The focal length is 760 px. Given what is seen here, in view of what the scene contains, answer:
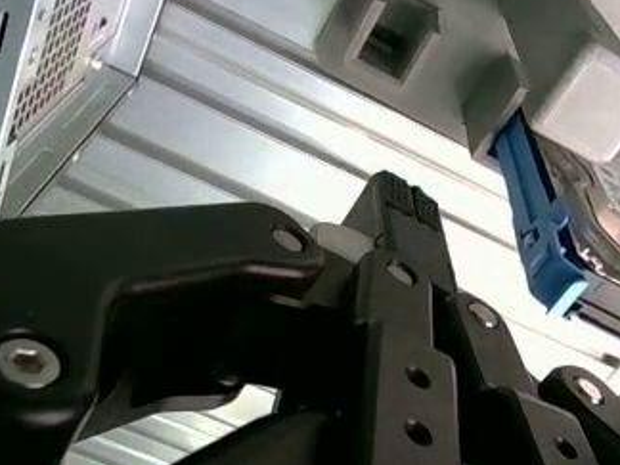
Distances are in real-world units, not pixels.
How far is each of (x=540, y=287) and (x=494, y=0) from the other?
0.158 meters

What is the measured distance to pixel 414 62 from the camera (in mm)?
311

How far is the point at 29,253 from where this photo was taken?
0.087 m

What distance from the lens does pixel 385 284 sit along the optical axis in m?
0.117

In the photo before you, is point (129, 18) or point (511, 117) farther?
point (129, 18)

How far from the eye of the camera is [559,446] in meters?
0.094

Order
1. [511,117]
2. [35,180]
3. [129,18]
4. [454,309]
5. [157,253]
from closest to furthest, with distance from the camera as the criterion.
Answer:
[157,253]
[454,309]
[35,180]
[511,117]
[129,18]

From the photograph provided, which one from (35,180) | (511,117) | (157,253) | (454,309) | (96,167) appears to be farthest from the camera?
(96,167)

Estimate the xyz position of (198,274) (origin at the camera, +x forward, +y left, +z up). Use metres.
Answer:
(0.099, 0.014, -0.006)

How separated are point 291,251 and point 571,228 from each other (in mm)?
149

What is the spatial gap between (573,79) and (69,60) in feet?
0.613

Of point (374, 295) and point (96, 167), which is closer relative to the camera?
point (374, 295)

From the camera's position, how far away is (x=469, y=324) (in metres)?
0.120

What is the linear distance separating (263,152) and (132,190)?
7.5 centimetres

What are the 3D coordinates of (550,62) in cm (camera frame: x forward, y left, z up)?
(22.2, -7.1, 5.0)

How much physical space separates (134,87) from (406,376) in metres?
0.305

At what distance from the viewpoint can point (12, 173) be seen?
26.0 centimetres

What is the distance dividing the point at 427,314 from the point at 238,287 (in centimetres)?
3.0

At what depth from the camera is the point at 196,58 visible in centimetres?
36.5

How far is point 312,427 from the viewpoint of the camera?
0.088 metres

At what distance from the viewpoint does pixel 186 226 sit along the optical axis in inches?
4.18

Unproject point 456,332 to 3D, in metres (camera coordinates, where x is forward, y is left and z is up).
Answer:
(0.119, -0.023, -0.016)

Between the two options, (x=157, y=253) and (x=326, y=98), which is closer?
(x=157, y=253)
